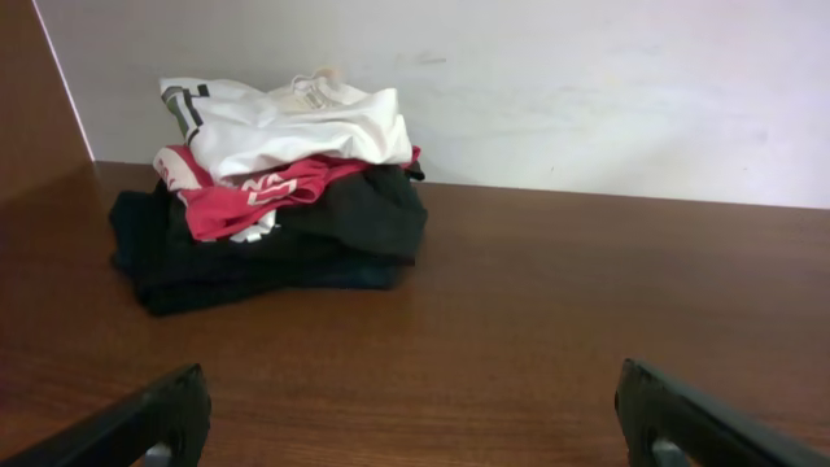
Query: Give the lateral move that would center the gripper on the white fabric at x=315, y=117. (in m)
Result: Around 0.094 metres to the left.
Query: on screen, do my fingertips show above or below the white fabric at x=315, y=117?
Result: In the 2D image, the fingertips are below the white fabric at x=315, y=117.
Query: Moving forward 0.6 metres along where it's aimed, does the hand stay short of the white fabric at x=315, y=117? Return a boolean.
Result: False
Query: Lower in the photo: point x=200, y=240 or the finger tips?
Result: In the photo, the finger tips appear lower than point x=200, y=240.
